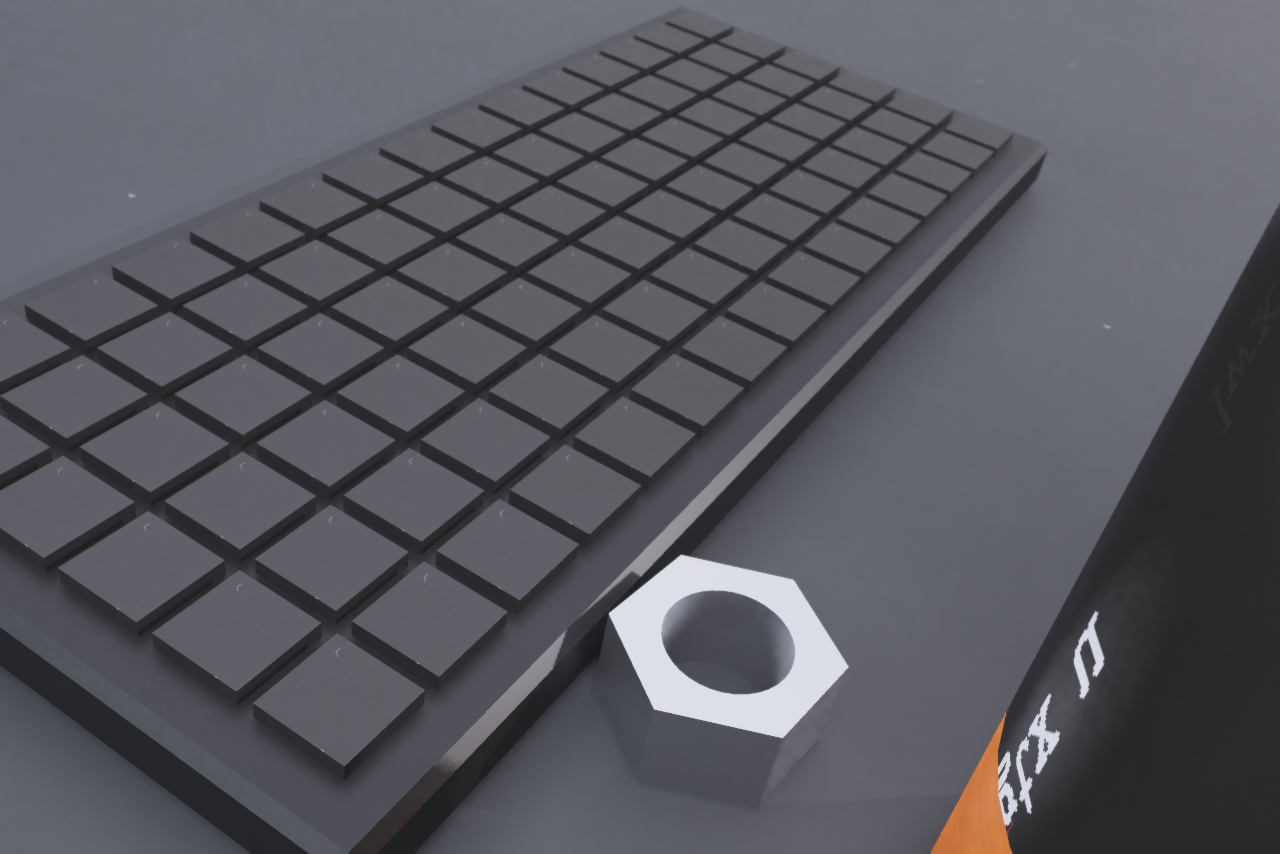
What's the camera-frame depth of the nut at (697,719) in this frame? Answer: About 17.4 cm.
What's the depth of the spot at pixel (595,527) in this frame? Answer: About 20.1 cm.
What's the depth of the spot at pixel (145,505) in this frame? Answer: About 19.3 cm.
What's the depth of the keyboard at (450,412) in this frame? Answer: About 22.2 cm.
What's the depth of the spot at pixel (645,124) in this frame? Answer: About 32.5 cm.
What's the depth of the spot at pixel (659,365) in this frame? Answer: About 24.5 cm.
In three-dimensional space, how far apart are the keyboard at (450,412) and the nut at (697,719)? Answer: About 7.8 cm.
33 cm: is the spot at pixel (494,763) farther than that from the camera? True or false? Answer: False.
